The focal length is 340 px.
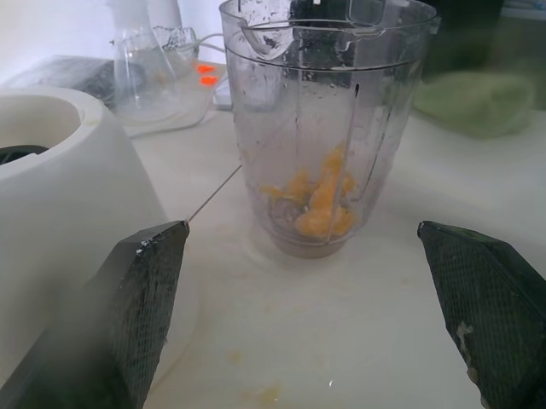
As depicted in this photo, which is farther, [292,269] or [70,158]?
[292,269]

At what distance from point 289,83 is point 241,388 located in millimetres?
173

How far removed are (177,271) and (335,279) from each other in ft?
0.627

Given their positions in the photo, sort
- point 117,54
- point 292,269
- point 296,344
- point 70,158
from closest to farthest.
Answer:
point 70,158, point 296,344, point 292,269, point 117,54

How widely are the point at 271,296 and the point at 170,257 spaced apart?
176 millimetres

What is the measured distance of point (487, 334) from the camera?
0.229 ft

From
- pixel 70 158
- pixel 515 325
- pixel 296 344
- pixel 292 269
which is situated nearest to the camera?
pixel 515 325

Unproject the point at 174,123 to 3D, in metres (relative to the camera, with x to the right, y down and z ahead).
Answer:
(-0.138, -0.117, 0.476)

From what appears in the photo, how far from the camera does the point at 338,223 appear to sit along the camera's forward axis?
24.8 centimetres

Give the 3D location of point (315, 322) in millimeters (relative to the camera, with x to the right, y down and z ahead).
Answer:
(29, 79, 231)

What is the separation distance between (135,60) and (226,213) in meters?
0.305

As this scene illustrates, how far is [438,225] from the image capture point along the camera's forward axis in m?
0.094

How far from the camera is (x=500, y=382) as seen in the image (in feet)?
0.215

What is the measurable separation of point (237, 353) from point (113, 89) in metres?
0.451

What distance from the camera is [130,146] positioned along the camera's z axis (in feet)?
0.512

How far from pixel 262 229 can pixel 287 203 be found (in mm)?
79

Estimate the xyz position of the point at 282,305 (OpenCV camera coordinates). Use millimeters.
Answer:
(7, 71, 244)

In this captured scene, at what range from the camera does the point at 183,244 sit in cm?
9.8

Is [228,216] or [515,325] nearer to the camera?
[515,325]

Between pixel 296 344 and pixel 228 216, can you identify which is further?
pixel 228 216

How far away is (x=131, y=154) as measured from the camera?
0.156 meters

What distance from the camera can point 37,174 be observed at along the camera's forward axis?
112 millimetres

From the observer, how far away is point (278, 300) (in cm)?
24.7
